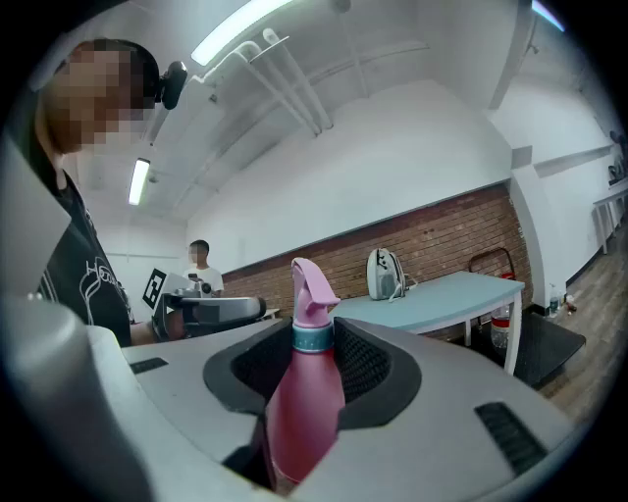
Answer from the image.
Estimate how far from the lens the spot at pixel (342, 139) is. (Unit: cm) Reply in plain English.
Along the camera's viewing axis, the spot at pixel (342, 139) is 152.8 centimeters out.
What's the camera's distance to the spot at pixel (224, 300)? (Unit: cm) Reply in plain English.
From the viewpoint of this photo, the spot at pixel (224, 300) is 15.2 centimeters away.
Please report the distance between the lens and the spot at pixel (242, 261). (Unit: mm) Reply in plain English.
The spot at pixel (242, 261) is at a depth of 2079 millimeters.
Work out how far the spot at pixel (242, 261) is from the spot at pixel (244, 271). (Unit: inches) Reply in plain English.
Going straight from the spot at pixel (242, 261) to the spot at pixel (244, 271) covers 9.0 inches.
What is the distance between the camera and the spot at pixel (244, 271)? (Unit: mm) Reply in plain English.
The camera sees the spot at pixel (244, 271) at a depth of 2223 millimeters.
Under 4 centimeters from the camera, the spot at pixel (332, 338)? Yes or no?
no
